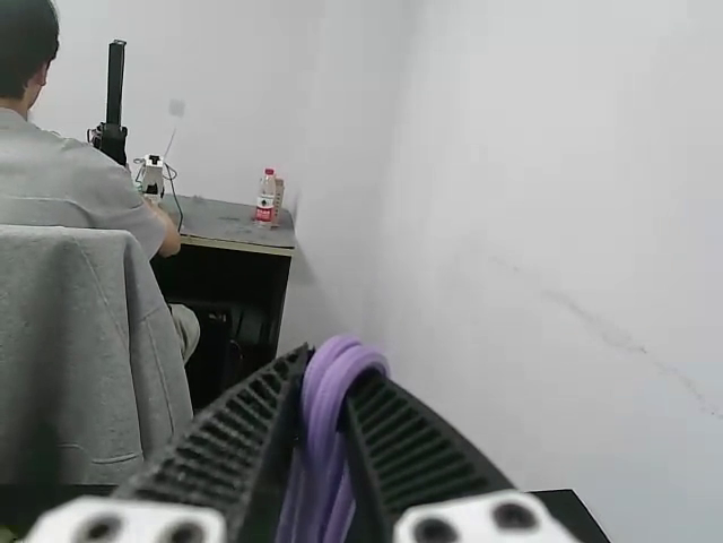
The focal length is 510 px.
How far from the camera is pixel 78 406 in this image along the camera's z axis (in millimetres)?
761

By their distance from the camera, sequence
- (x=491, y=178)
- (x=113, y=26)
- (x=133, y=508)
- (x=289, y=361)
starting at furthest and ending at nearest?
(x=113, y=26) > (x=491, y=178) > (x=289, y=361) > (x=133, y=508)

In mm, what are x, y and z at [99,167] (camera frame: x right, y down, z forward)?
(-452, -175, 913)

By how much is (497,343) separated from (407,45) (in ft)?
3.90

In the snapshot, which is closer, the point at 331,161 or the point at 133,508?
the point at 133,508

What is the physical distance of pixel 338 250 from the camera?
2007 millimetres

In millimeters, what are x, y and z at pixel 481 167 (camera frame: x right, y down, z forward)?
(266, -206, 1070)

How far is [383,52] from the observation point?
5.877 feet

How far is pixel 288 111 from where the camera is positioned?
2.08 meters

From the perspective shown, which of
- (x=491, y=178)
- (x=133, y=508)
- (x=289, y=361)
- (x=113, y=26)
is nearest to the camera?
(x=133, y=508)

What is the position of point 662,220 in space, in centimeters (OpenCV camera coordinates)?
(35.2, -5.3, 58.8)

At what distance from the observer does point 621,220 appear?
0.65m

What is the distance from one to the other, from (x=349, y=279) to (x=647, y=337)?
1.48 m

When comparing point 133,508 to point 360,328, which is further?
point 360,328

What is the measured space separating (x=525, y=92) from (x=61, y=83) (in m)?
1.73

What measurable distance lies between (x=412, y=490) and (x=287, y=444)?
0.04 m

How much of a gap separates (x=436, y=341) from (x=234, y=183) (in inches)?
50.02

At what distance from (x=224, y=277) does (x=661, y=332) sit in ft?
5.51

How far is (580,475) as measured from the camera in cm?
68.9

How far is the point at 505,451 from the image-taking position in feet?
2.91

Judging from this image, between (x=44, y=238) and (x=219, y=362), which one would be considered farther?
(x=219, y=362)

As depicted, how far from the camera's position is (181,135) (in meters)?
2.04

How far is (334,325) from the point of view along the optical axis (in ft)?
6.85
